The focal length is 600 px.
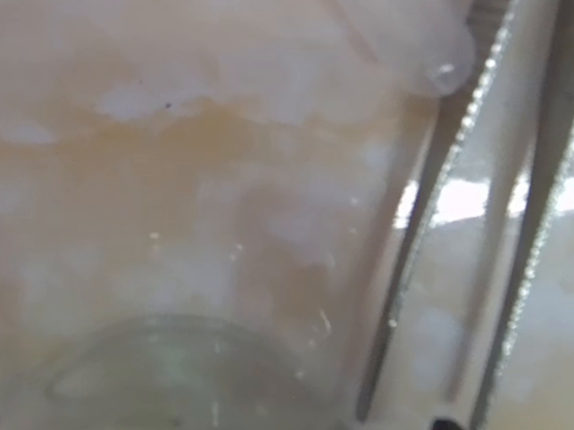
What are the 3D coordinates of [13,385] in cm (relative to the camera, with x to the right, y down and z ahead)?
(-4.9, 2.8, 10.5)

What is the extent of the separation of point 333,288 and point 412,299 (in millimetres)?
13

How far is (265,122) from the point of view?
0.09m

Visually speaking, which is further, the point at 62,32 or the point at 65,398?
the point at 65,398

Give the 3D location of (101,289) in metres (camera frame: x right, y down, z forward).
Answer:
(-0.032, 0.012, 0.101)

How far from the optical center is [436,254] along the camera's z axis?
107 millimetres

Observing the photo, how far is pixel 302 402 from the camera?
113mm

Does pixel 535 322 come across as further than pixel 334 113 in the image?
Yes

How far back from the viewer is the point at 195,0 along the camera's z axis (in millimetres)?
85

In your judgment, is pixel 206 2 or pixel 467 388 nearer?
pixel 206 2

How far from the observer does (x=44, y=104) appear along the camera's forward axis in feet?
0.28

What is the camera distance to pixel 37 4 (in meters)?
0.08

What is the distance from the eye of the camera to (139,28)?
0.09 meters

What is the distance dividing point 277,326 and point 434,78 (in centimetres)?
4.6

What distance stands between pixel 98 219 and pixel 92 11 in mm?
32

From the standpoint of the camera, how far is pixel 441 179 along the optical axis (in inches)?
4.01

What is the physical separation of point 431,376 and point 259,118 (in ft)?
0.17

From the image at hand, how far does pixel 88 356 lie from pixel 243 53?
0.06 m

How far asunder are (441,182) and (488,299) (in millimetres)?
22

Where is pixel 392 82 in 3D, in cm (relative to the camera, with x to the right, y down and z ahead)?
(1.5, -1.9, 9.4)

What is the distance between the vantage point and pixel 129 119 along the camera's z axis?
0.09 m
